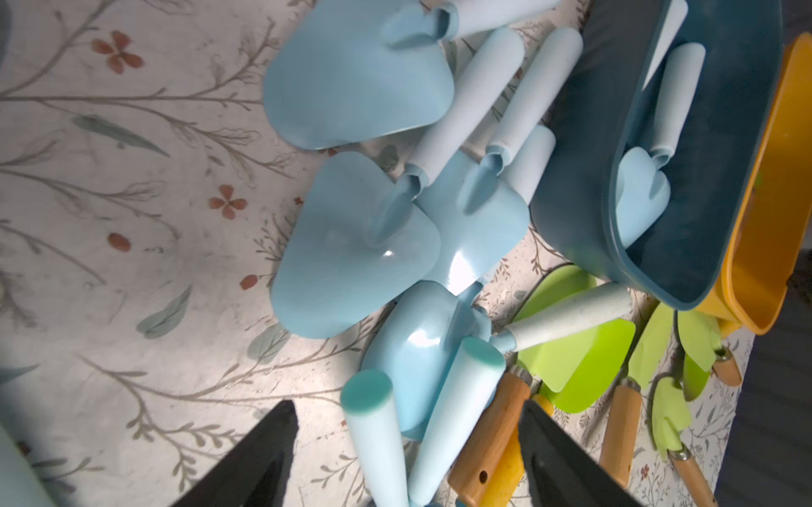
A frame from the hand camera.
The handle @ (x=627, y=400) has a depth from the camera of 27.5 cm.
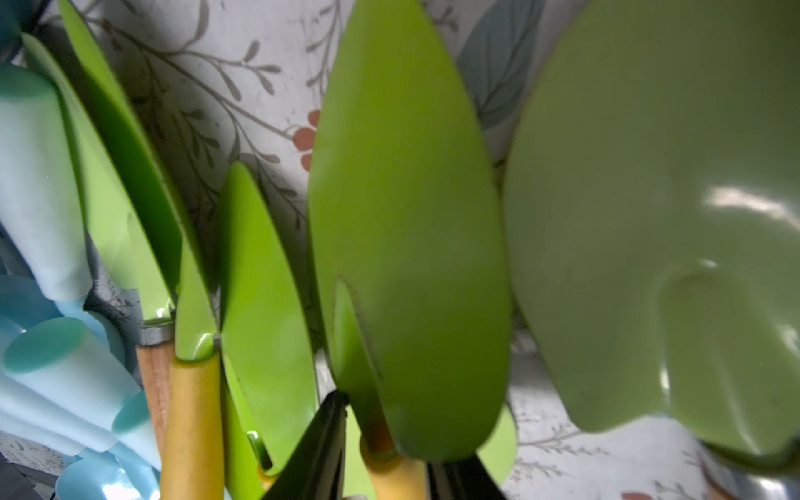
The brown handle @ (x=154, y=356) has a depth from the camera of 11.8 cm.
